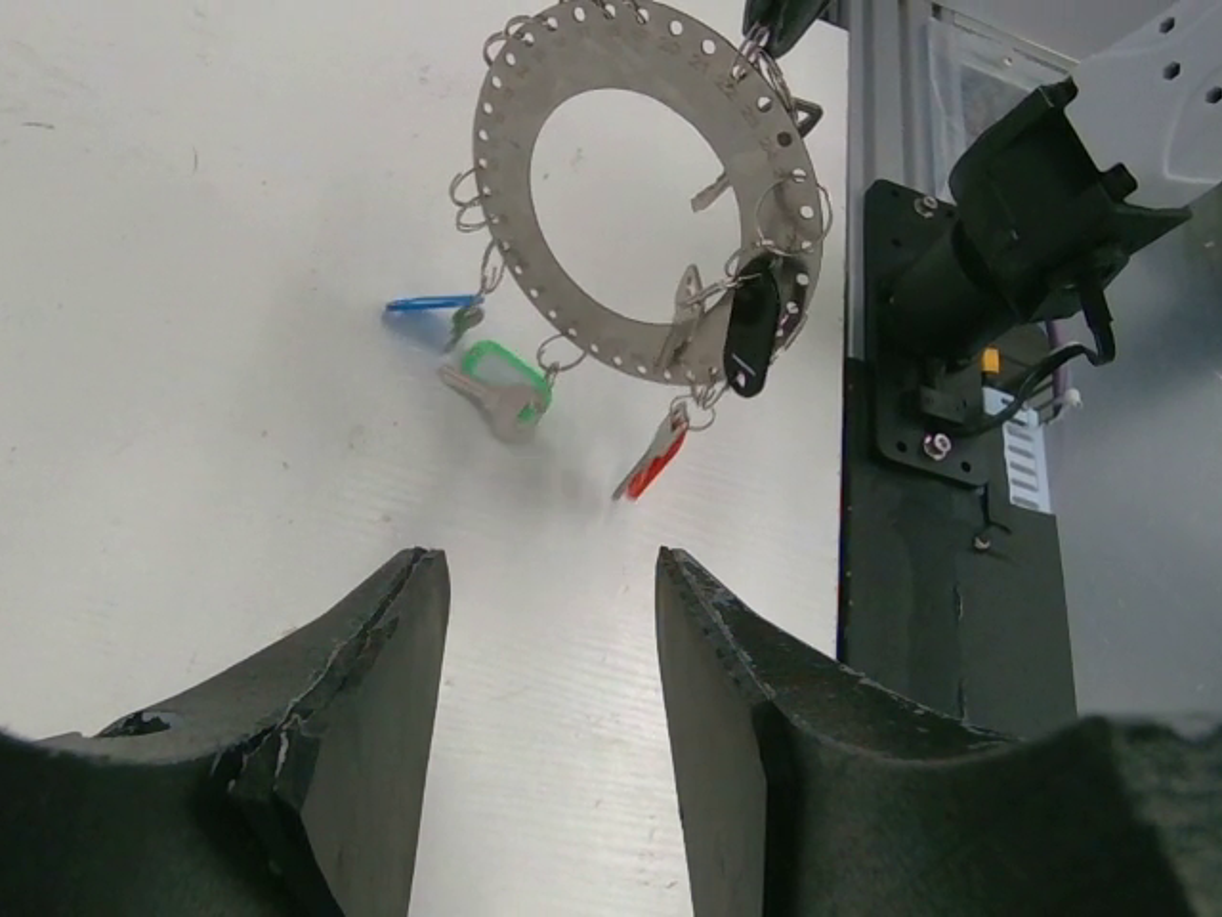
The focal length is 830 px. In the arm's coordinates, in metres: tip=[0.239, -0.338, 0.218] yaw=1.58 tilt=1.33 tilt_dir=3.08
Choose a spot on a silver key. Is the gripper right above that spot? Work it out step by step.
Silver key: at (503, 402)
Spot straight below the gripper: (412, 724)
Gap right in the image ~ 0.029 m
Gap up in the image ~ 0.145 m
Image right, in the arm's axes = (cos(yaw), sin(yaw)) = (cos(1.58), sin(1.58)) = (-0.009, 1.000)
Image up, in the arm's axes = (-sin(yaw), cos(yaw)) = (-1.000, -0.009)
Move = gap right * image right + gap up * image up = 0.029 * (-0.009, 1.000) + 0.145 * (-1.000, -0.009) = (-0.145, 0.028) m
New position = tip + move = (0.239, -0.338) + (-0.145, 0.028) = (0.094, -0.310) m
Length of the move = sqrt((-0.145)**2 + 0.028**2) = 0.148 m
Lined up (within 0.02 m)? 0.148 >= 0.02, so no
